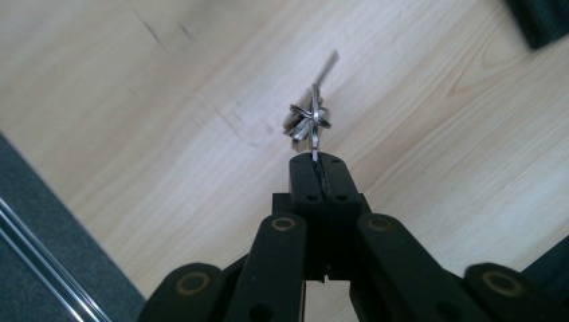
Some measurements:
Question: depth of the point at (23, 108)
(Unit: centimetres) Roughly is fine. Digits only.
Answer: 23

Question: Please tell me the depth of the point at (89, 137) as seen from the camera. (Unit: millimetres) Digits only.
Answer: 222

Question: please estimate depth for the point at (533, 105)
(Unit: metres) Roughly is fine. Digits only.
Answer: 0.20

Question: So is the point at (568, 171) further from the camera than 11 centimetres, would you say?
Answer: Yes

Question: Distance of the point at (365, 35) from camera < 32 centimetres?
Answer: Yes

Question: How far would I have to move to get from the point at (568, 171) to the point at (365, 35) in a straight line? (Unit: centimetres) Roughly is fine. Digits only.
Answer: 16

